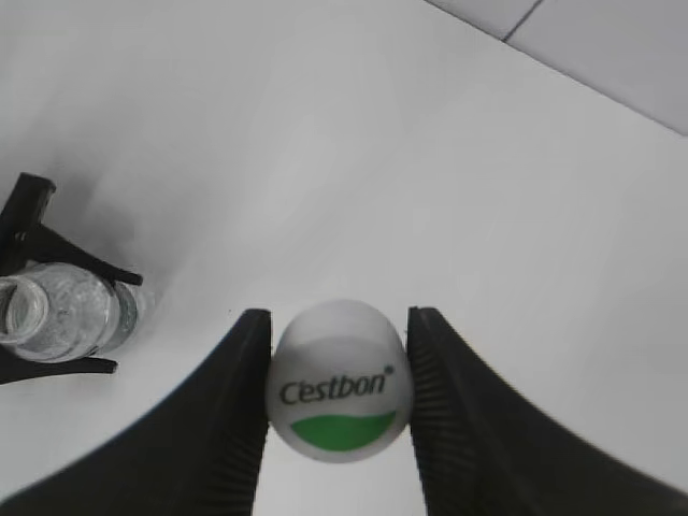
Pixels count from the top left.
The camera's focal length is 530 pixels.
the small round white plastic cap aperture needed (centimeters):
2.9
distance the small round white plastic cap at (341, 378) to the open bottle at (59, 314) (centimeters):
24.9
